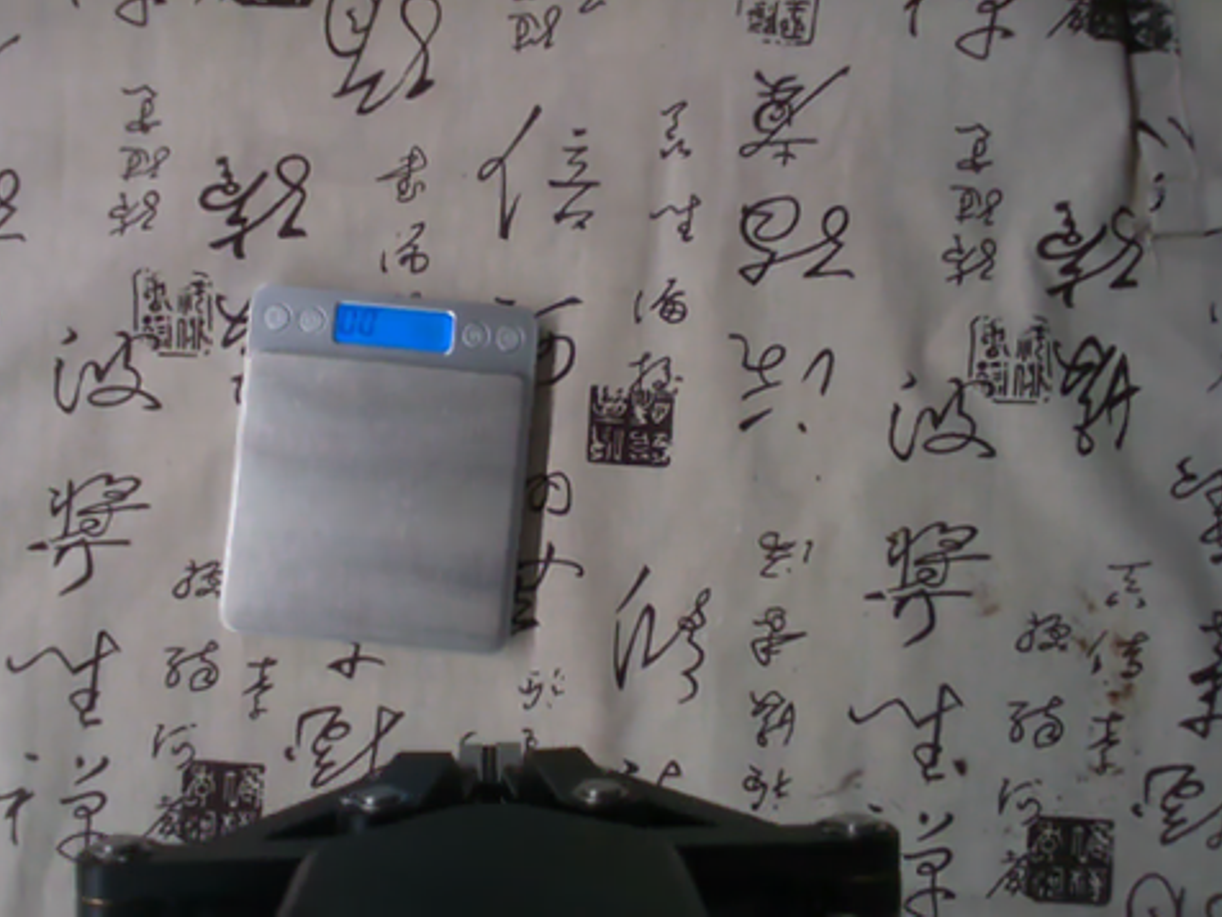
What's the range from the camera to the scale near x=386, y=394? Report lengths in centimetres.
41.0
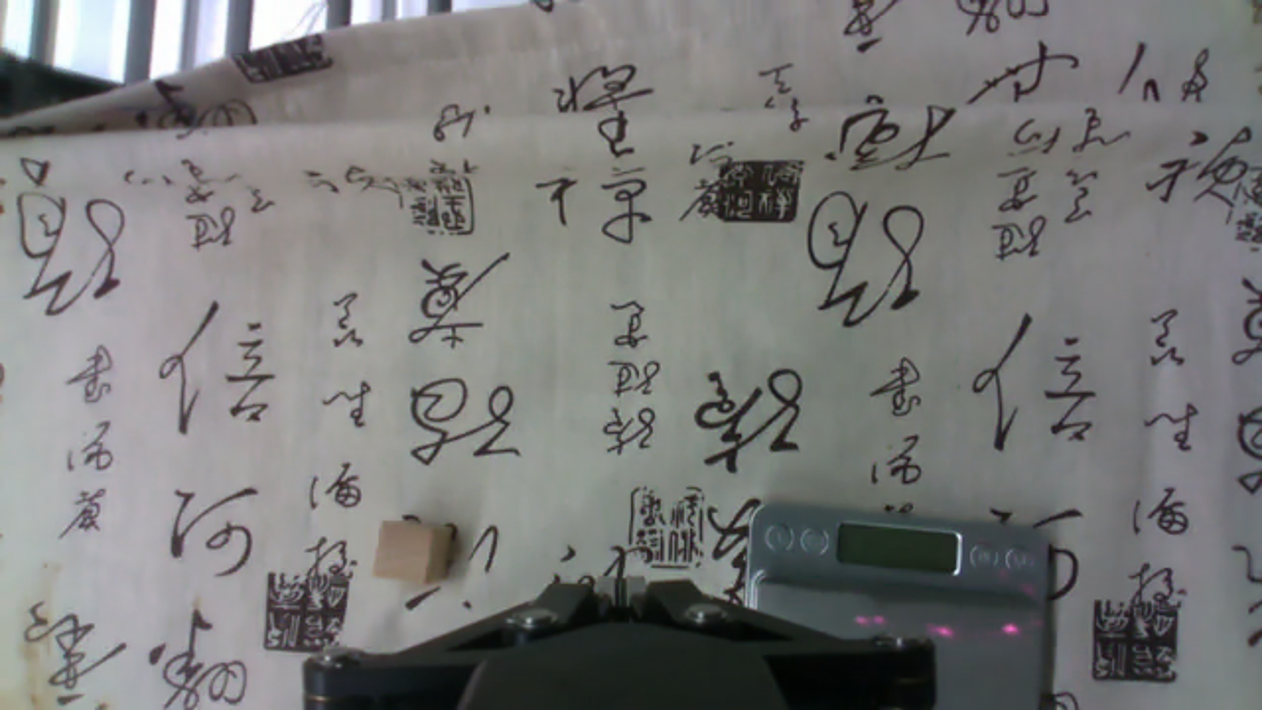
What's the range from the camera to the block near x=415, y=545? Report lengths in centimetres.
31.3
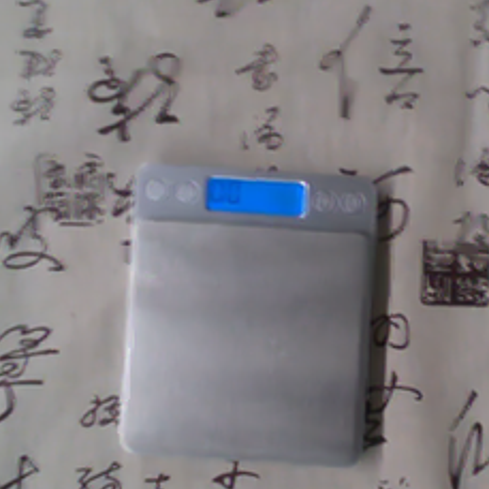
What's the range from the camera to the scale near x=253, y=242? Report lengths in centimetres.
40.9
